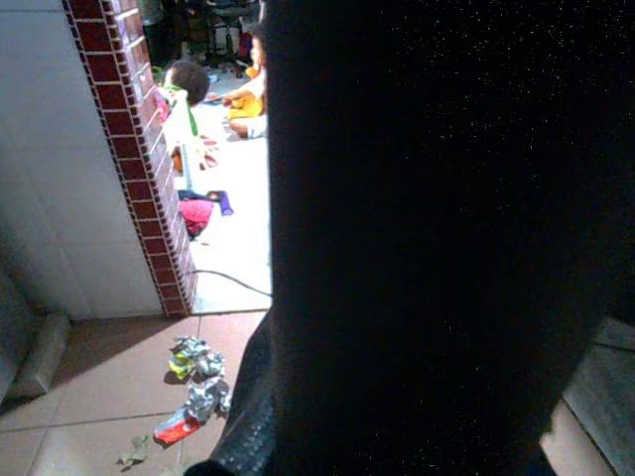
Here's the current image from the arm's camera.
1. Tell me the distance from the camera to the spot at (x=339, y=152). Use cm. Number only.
6.4
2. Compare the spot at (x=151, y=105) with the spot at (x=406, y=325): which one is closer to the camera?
spot at (x=406, y=325)
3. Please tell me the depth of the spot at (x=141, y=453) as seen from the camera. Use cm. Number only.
79.5
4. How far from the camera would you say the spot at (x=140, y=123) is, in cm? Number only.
76.5
